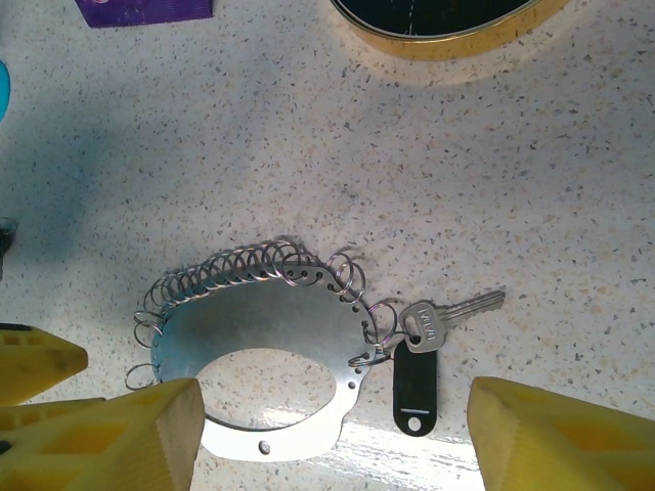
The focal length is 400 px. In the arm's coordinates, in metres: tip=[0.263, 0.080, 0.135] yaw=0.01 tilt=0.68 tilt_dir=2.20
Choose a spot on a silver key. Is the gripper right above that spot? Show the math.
Silver key: at (440, 320)
Where the gripper would land: (437, 332)
Gap right in the picture ≈ 0.002 m
Gap up in the picture ≈ 0.007 m
Picture right, in the arm's axes = (cos(yaw), sin(yaw)) = (cos(0.01), sin(0.01)) = (1.000, 0.010)
Picture up, in the arm's axes = (-sin(yaw), cos(yaw)) = (-0.010, 1.000)
Move = gap right × picture right + gap up × picture up = 0.002 × (1.000, 0.010) + 0.007 × (-0.010, 1.000) = (0.002, 0.007) m
Goal = tip + move = (0.263, 0.080) + (0.002, 0.007) = (0.265, 0.087) m
Distance to move = √(0.002² + 0.007²) = 0.007 m
Lined up (within 0.02 m)? 0.007 < 0.02, so yes
